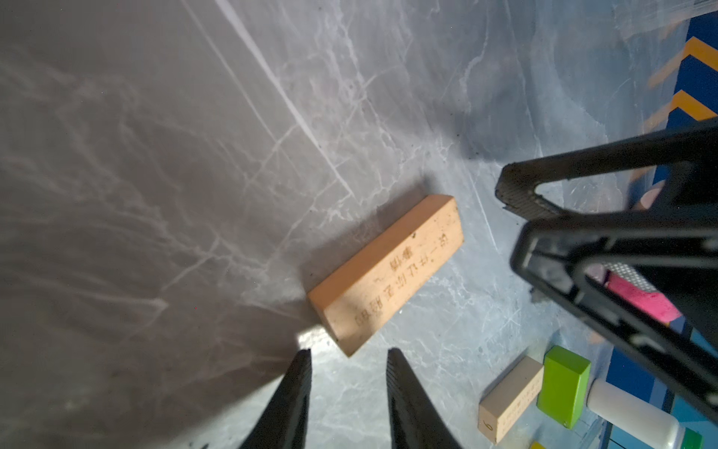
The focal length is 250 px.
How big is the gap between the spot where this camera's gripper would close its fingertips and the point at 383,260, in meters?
0.039

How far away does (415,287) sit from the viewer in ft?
0.359

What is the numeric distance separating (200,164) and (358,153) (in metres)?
0.055

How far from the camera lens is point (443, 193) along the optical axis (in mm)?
132

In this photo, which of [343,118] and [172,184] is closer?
[172,184]

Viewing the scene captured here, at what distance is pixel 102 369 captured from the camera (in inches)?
2.65

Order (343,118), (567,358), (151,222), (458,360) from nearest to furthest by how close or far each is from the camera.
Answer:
(151,222), (343,118), (458,360), (567,358)

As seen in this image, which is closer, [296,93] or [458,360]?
[296,93]

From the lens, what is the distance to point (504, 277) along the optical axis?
18.4 centimetres

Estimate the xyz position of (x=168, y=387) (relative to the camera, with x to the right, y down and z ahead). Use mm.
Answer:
(-55, 48, 76)

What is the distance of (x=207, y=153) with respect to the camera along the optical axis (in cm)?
7.3

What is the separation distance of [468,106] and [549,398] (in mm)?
302

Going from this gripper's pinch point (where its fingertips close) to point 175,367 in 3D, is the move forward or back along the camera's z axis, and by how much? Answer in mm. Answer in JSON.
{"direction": "back", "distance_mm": 17}

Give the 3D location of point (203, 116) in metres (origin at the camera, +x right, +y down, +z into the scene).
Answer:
(-0.041, -0.027, 0.071)

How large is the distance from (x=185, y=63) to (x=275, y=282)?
0.066m

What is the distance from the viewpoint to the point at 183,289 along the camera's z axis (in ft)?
0.245

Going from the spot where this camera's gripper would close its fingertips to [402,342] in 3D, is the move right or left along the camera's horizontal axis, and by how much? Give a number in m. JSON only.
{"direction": "right", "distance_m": 0.028}

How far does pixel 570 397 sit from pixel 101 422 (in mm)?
354

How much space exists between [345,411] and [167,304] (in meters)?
0.091

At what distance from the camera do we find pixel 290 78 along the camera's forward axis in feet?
0.268

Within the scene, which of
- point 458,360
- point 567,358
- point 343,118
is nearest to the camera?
point 343,118

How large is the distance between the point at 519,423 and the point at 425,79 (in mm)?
320

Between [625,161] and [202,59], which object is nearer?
[202,59]

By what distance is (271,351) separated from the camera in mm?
93

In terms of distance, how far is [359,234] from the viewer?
0.106 meters

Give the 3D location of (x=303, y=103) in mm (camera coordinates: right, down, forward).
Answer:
(-16, -37, 85)

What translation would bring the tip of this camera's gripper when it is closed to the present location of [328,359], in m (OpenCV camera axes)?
(-0.009, 0.005, 0.014)
